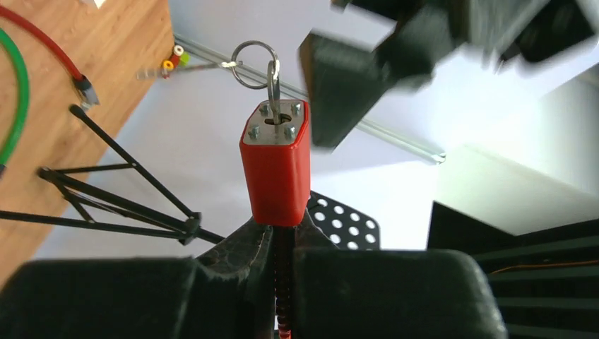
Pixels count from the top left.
I'm trying to figure out how much farther back pixel <421, 152> is than pixel <301, 109>. Any idea?
1. 67.0 centimetres
2. 47.7 centimetres
3. 94.1 centimetres

3

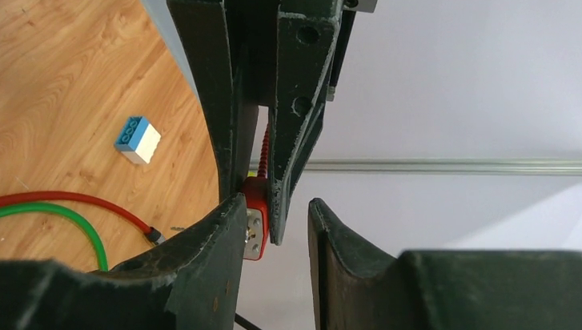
I'm trying to figure out how much farther back pixel <478, 169> is than pixel <251, 89>. Any idea?
1. 128.2 centimetres
2. 69.8 centimetres
3. 235.7 centimetres

2

